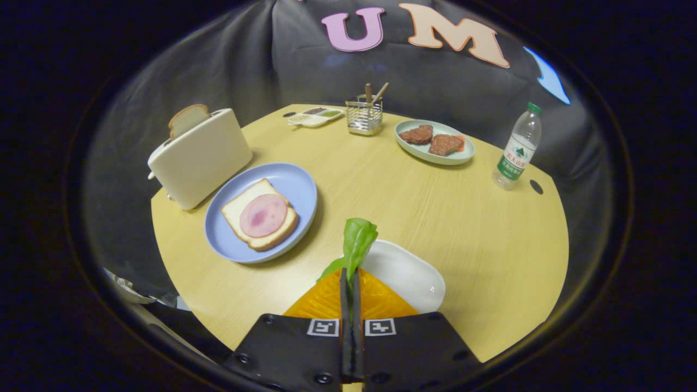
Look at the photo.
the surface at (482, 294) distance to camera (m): 0.170
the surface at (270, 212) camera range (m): 0.248
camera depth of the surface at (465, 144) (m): 0.366
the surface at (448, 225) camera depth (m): 0.253
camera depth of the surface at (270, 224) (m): 0.235
